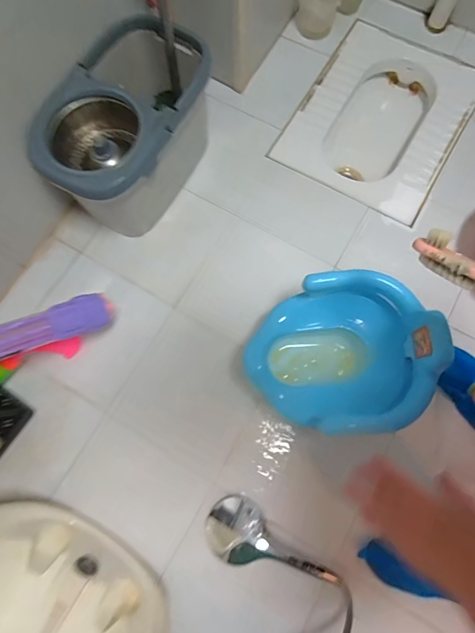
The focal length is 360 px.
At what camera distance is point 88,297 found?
709 mm

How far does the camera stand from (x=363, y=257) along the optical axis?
0.92m

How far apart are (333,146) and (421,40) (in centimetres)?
42.6

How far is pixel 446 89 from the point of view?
1.00 metres

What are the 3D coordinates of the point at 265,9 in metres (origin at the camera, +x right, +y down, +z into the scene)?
(0.077, -0.854, 0.990)

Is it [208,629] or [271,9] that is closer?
[208,629]

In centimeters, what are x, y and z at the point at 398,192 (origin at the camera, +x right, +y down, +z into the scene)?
(44.3, -34.2, 98.3)

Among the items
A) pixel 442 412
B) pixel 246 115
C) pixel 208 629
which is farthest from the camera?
pixel 246 115

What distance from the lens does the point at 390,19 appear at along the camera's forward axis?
104.2cm

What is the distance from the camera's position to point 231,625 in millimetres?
712

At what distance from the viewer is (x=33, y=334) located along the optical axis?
64.0cm

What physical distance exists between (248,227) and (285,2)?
0.63 m

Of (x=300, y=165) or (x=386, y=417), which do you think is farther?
(x=300, y=165)

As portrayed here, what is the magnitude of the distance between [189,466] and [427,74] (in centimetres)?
128.3

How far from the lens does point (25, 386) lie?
0.83 metres

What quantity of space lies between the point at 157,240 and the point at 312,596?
866 mm

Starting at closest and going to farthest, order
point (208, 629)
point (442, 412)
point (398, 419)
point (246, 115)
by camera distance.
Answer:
point (398, 419)
point (208, 629)
point (442, 412)
point (246, 115)

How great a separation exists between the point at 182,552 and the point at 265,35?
54.39 inches

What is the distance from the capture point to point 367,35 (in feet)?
3.46

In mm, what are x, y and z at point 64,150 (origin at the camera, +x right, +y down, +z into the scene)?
(-385, -369, 795)

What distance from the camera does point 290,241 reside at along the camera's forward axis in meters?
0.92

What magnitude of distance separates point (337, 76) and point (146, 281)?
0.81 m
